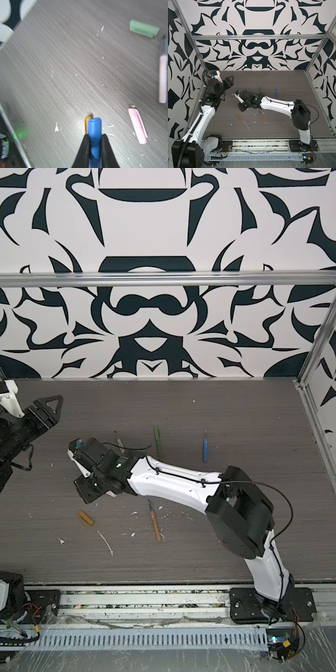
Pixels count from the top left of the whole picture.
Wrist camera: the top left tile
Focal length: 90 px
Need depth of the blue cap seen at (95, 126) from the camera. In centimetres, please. approximately 8.4 centimetres
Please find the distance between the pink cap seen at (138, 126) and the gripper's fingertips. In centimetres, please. approximately 11.1 centimetres
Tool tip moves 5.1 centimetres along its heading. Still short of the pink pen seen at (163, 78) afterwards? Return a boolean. true
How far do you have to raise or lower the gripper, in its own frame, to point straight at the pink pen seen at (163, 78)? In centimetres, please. up by 2.1 centimetres
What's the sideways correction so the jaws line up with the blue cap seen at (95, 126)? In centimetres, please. right by 0.1 centimetres
